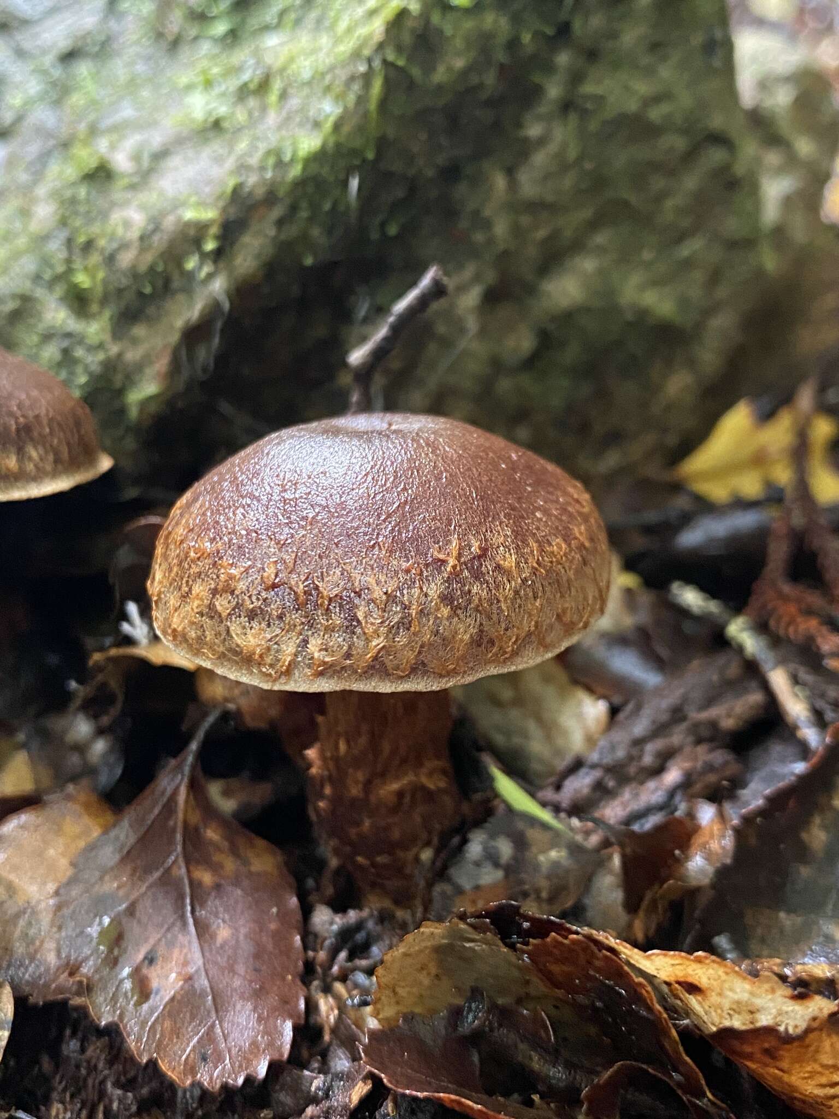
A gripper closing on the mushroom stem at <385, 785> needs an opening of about 1.5 centimetres.
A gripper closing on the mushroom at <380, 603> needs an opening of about 4.1 centimetres.
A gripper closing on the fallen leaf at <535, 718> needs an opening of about 1.8 centimetres.
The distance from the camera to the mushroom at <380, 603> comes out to 7.8 centimetres.
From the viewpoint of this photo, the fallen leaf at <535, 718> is 11.9 centimetres away.
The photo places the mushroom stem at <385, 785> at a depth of 9.8 centimetres.
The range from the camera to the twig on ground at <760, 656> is 11.6 centimetres.
